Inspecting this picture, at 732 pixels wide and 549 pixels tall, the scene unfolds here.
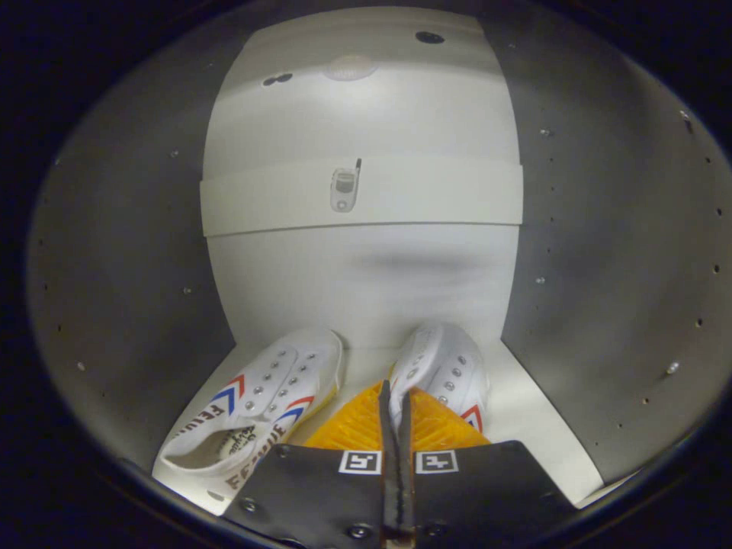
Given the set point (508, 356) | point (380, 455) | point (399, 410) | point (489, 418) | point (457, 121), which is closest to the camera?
point (380, 455)

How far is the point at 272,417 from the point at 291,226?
179 millimetres

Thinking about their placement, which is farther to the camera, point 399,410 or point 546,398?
point 546,398

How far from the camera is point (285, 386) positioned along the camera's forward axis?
0.165 metres

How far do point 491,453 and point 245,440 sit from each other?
0.150m

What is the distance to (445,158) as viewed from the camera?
0.630 ft

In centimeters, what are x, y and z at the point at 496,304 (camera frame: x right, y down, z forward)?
(13.6, 3.6, 23.6)

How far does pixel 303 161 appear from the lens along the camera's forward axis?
0.199 m

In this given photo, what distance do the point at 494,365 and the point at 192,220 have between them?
351mm

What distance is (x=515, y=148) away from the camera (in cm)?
18.2

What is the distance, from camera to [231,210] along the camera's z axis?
215 mm

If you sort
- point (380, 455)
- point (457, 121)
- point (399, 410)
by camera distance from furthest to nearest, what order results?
1. point (457, 121)
2. point (399, 410)
3. point (380, 455)

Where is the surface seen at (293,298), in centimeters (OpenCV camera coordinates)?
(-7.4, 2.7, 24.5)

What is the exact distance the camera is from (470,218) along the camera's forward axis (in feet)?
0.680

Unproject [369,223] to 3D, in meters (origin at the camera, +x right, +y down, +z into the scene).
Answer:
(0.002, -0.052, 0.214)

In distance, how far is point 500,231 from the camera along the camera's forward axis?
209 millimetres

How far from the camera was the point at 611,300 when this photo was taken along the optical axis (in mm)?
94

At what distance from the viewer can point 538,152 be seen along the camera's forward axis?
15.3 centimetres

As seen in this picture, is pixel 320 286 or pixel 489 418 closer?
pixel 489 418

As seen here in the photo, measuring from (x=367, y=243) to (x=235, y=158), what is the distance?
16.9cm

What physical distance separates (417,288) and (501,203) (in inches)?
4.89

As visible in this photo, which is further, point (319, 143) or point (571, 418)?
point (319, 143)

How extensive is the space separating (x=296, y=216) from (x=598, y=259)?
0.240 metres
